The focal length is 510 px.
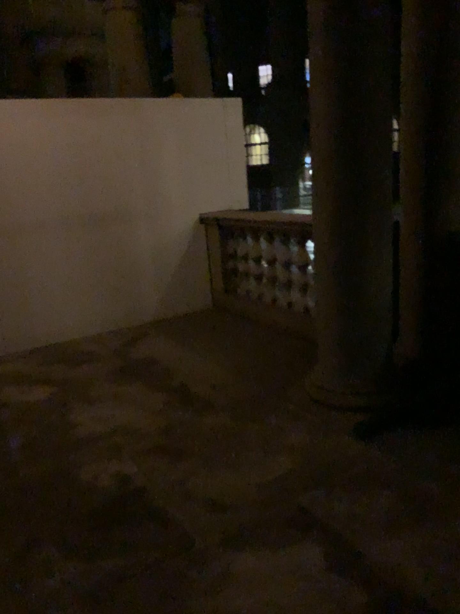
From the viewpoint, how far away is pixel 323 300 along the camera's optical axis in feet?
8.98

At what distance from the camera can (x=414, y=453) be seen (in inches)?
96.9

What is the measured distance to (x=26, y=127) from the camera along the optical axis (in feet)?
14.2

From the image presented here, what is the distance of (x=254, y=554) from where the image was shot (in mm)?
1907

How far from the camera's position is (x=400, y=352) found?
10.2ft

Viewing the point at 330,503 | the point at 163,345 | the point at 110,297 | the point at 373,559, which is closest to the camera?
the point at 373,559

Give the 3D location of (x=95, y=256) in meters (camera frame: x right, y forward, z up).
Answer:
(-1.24, 4.80, 0.41)

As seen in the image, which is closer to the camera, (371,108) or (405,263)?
(371,108)

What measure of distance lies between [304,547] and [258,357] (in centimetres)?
206

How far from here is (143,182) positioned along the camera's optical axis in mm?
4941

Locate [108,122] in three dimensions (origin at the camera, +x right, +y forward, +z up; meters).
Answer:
(-1.10, 4.67, 1.61)

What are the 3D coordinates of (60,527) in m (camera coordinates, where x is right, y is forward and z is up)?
(-0.70, 2.13, -0.94)

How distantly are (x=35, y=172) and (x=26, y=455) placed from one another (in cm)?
261

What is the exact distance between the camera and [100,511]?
2.22 m

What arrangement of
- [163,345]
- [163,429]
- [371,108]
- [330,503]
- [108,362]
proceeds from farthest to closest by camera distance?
[163,345] > [108,362] > [163,429] > [371,108] > [330,503]

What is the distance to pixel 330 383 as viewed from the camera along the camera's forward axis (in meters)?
2.84

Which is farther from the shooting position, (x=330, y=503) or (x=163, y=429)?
(x=163, y=429)

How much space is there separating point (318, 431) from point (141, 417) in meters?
1.07

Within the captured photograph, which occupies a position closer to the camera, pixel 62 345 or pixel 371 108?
pixel 371 108

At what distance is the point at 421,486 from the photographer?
87.0 inches

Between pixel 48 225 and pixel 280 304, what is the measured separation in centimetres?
217

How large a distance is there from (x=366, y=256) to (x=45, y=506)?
1.93 m

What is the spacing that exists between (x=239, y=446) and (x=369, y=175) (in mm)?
1524
